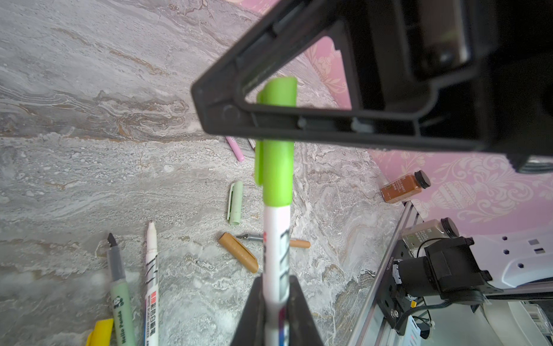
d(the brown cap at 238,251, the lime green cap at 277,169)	19.6 centimeters
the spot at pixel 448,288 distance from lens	31.8 centimeters
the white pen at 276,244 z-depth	7.3 centimeters
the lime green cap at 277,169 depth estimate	7.1 centimeters
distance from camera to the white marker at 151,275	18.4 centimeters
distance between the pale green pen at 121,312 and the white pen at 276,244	17.2 centimeters
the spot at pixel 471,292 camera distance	29.8 centimeters
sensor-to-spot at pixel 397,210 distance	56.8 centimeters
